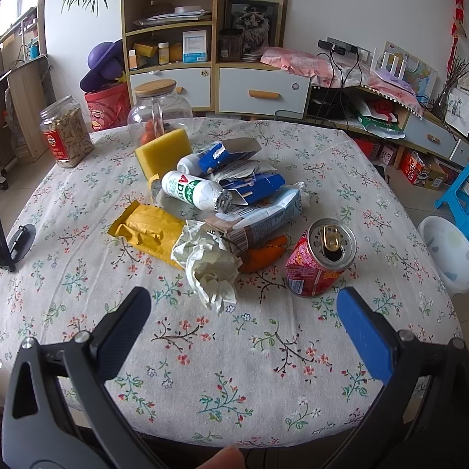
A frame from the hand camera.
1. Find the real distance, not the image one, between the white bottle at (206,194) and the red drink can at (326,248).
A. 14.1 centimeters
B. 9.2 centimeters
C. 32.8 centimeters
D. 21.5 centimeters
A
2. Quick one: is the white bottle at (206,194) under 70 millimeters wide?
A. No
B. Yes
B
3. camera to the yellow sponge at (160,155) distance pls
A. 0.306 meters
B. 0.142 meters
A
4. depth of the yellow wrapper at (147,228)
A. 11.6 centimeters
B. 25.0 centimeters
B
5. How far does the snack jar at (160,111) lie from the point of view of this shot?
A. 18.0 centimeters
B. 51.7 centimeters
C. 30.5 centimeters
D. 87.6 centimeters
C
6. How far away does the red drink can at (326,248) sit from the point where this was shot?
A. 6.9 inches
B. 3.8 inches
A
